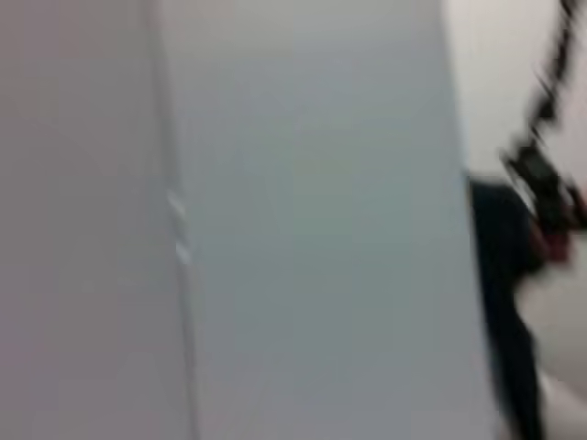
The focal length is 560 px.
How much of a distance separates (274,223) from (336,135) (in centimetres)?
12.9

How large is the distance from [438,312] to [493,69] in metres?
1.30

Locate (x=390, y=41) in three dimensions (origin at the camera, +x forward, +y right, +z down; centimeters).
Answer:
(62.5, 11.4, -20.1)

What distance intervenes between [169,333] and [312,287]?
181mm

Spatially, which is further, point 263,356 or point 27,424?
point 263,356

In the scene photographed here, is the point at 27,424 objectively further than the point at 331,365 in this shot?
No

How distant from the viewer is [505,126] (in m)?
1.75

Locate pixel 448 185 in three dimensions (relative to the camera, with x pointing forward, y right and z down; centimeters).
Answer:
(65.0, 18.6, -4.3)

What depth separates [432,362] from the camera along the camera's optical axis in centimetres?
67.9

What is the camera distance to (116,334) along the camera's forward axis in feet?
1.84

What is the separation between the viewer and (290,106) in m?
0.64

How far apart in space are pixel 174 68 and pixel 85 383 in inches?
13.69

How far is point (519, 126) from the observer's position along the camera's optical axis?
5.716ft

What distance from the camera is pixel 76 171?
1.625 ft

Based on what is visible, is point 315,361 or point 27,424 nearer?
point 27,424

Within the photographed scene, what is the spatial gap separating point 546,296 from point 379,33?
1371 mm

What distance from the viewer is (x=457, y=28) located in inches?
68.64

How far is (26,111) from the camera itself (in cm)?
45.6

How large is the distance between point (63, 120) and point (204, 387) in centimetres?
37.2

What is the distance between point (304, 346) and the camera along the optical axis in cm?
69.9

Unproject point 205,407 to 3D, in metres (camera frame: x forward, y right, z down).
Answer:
(0.696, -0.101, 0.230)
